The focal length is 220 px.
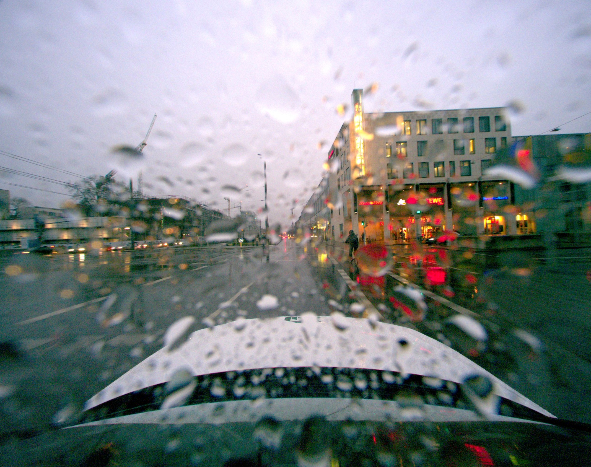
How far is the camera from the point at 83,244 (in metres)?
53.7

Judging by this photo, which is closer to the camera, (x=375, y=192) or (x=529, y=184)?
(x=529, y=184)

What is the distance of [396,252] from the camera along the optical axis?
15.1m

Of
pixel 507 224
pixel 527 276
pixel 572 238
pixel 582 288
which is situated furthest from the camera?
pixel 507 224

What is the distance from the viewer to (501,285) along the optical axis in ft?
19.3

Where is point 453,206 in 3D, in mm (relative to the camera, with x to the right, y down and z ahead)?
(27020, -4542, 38941)

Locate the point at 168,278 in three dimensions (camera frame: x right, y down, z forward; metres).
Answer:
(-4.80, 1.67, 8.08)

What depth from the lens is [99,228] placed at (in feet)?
182

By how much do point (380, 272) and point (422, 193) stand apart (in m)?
36.9

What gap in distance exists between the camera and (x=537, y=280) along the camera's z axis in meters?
6.17

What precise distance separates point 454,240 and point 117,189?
87.4 metres

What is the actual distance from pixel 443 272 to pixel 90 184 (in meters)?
92.2

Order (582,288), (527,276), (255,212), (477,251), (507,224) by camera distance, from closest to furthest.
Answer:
(582,288)
(527,276)
(477,251)
(255,212)
(507,224)

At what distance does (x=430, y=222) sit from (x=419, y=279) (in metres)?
39.9

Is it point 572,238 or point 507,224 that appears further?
point 507,224

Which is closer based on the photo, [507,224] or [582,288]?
[582,288]

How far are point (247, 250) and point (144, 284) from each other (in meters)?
22.8

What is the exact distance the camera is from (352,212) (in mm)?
36015

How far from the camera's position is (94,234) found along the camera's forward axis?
55.5 m

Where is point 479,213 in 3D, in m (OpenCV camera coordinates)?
(29.02, -3.04, 35.67)

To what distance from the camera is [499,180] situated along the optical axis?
35.5 m

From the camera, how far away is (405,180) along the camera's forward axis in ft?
117

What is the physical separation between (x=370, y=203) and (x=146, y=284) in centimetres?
3376
